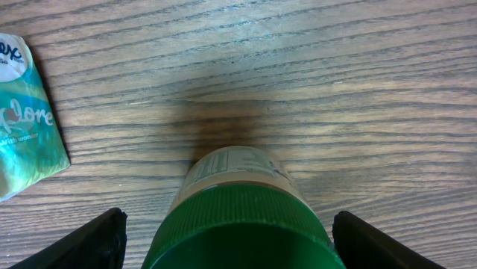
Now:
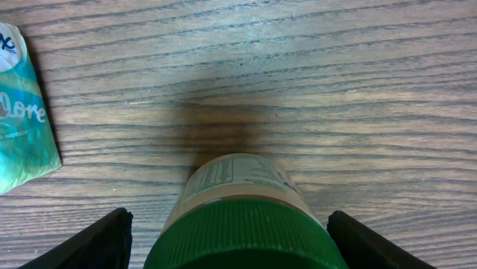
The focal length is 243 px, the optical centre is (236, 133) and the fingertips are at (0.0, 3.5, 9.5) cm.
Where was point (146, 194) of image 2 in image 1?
[150, 188]
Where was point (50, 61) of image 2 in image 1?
[54, 68]
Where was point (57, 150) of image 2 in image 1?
[65, 150]
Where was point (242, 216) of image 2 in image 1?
[234, 198]
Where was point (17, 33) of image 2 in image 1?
[22, 44]
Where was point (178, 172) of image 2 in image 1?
[178, 166]
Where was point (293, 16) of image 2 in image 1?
[279, 15]
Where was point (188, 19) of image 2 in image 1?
[181, 22]
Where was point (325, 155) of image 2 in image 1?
[315, 144]
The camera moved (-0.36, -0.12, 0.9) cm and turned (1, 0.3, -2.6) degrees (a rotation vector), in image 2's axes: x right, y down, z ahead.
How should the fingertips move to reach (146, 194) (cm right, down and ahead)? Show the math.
In image 1: (150, 188)
Lens distortion: small
Without the rotation = (150, 188) rotated by (-1, -0.3, 2.6) degrees = (146, 189)
Shift in y = 189 - 194 = -5 px, too small to triangulate
Depth ≈ 13.8 cm
Right of the camera = (x - centre x) × depth / focal length = (146 - 236) × 13.8 / 243 = -5.1 cm
Down from the camera = (y - centre y) × depth / focal length = (194 - 133) × 13.8 / 243 = 3.5 cm
Offset = (right, down, depth) - fingertips = (-5.1, 3.5, 13.8) - (0.0, 3.5, 9.5) = (-5.1, 0.0, 4.3) cm
Between the fingers? no
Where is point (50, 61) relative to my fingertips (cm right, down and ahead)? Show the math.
In image 1: (54, 68)
Lens distortion: small
Without the rotation = (54, 68) rotated by (-1, -0.3, 2.6) degrees = (56, 64)
Shift in x = 56 - 50 = 6 px, too small to triangulate
Depth ≈ 12.5 cm
Right of the camera = (x - centre x) × depth / focal length = (50 - 236) × 12.5 / 243 = -9.6 cm
Down from the camera = (y - centre y) × depth / focal length = (61 - 133) × 12.5 / 243 = -3.7 cm
Offset = (right, down, depth) - fingertips = (-9.6, -3.7, 12.5) - (0.0, 3.5, 9.5) = (-9.6, -7.2, 3.0) cm
Between the fingers? no
